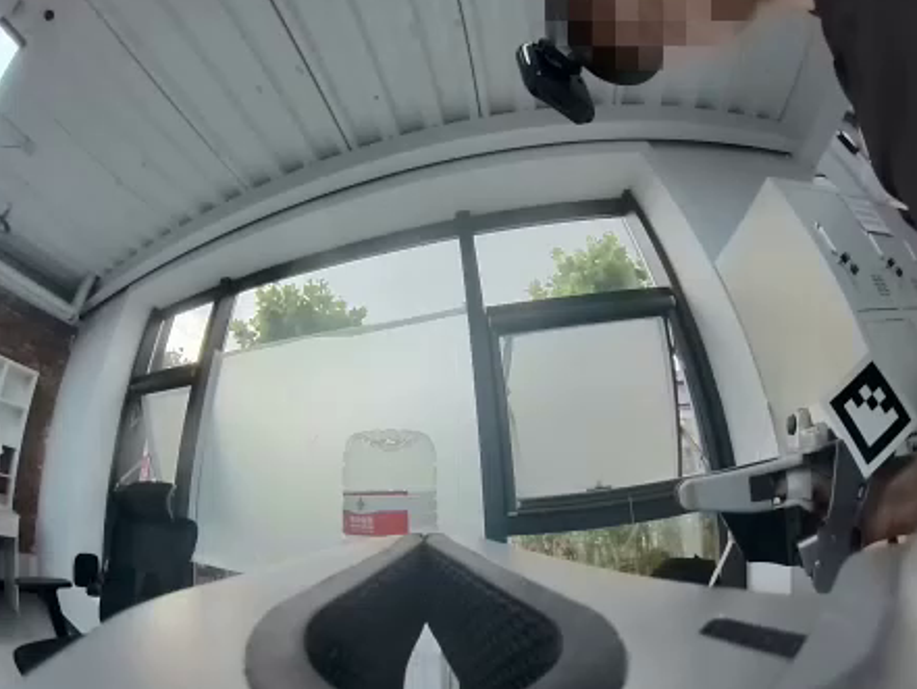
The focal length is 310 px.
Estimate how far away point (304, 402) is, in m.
1.54
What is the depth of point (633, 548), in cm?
103.9
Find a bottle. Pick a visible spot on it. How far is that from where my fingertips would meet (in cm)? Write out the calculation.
Where the fingertips would meet: at (441, 529), depth: about 11.0 cm
Bottle: at (389, 483), depth: about 68.9 cm
Forward = object depth - fingertip depth = 68.9 - 11.0 = 57.9 cm
Right of the fingertips: about -7.6 cm
Down from the fingertips: about 17.1 cm
Straight-line distance = sqrt(forward^2 + right^2 + down^2) = sqrt(57.9^2 + (-7.6)^2 + 17.1^2) = 60.8 cm
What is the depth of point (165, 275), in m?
1.84
